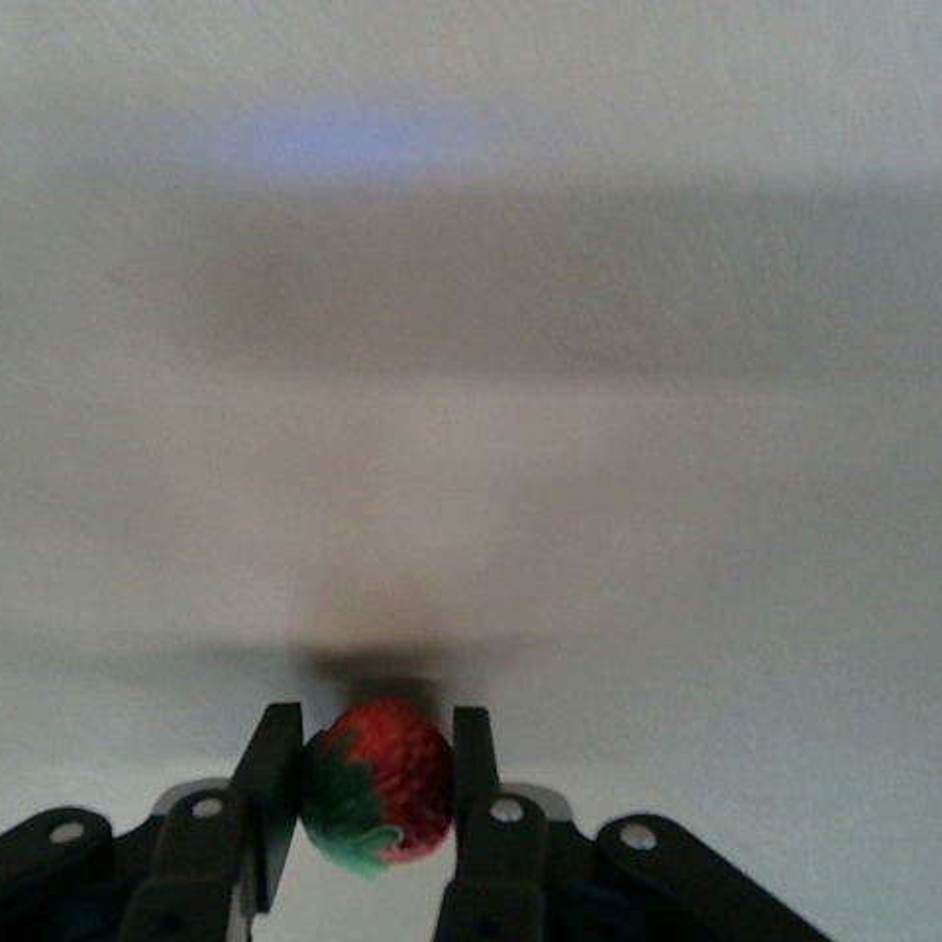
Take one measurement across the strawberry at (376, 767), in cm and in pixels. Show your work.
True span ≈ 3.2 cm
Edges: (376, 699), (376, 874)
Span in the image = 874 − 699 = 175 px
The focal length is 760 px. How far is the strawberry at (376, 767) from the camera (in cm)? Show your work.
Distance = focal length × true span ÷ span in the image = 760 × 3.2 ÷ 175 = 13.9 cm
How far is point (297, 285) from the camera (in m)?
0.126
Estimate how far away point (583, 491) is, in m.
0.143
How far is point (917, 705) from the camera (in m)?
0.169
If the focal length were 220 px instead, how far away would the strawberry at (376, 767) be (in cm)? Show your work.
Distance = focal length × true span ÷ span in the image = 220 × 3.2 ÷ 175 = 4.0 cm
